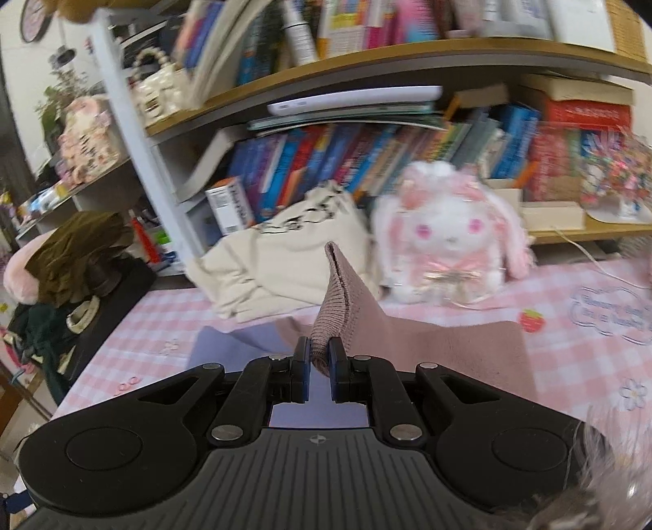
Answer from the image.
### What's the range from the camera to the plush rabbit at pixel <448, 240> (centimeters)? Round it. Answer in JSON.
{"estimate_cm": 33}

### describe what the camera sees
A black two-finger gripper pinches a dusty pink cloth over a desk with a pink checked cover, with a lavender cloth, a cream fabric item, a plush rabbit and shelves of books behind it.

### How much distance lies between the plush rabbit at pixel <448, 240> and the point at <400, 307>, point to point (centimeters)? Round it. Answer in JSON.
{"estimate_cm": 12}

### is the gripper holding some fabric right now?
Yes, it's pinching some cloth.

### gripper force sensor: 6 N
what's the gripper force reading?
6 N

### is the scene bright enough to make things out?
Yes, it's well lit.

